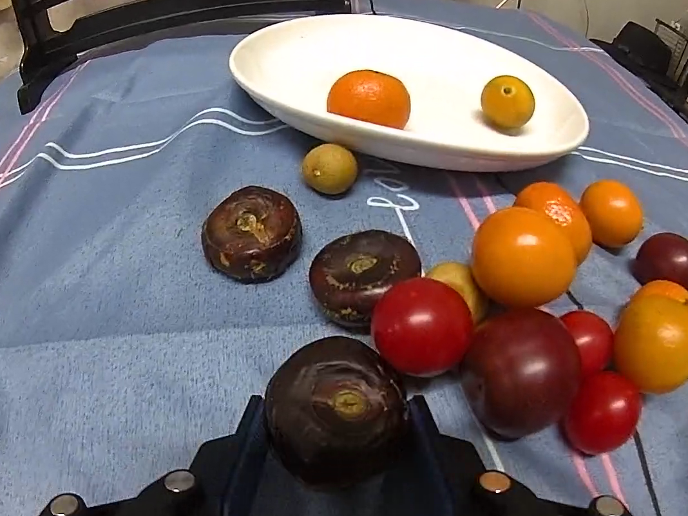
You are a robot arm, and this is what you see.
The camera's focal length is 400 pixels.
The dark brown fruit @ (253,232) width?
Approx. 4.1 cm.
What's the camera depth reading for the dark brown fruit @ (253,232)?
Approx. 15.1 cm.
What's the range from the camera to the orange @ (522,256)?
Approx. 11.1 cm.
